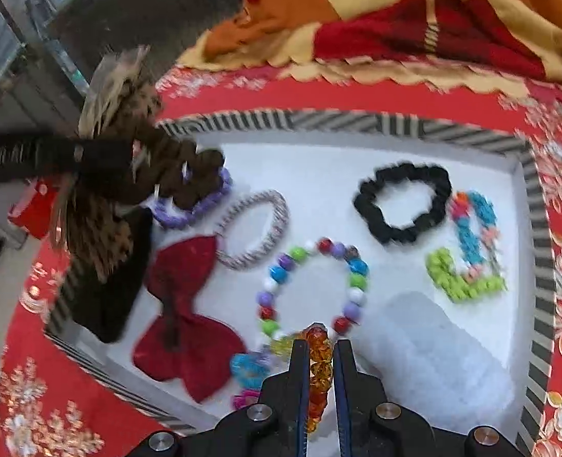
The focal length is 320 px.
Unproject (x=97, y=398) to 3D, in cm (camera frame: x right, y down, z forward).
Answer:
(-15.1, 12.6, 19.4)

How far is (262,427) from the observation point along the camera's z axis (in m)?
0.065

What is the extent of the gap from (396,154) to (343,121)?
48 millimetres

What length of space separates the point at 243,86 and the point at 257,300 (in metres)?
0.283

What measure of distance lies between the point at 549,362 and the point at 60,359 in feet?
1.189

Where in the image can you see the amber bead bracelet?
(317,370)

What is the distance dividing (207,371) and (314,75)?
12.32 inches

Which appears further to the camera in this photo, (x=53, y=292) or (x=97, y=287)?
(x=53, y=292)

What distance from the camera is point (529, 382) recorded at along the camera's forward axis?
0.103 m

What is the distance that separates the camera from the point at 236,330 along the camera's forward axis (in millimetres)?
189

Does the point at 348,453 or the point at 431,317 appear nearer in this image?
the point at 348,453

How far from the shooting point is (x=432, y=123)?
19.5cm

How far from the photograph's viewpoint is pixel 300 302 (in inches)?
7.36

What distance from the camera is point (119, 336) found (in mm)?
214

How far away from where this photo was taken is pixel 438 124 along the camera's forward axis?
19.3 centimetres

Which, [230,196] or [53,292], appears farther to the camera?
[53,292]

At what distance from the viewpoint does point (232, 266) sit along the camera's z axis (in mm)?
212

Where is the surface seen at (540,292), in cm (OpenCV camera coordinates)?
(13.5, 2.9, 12.3)
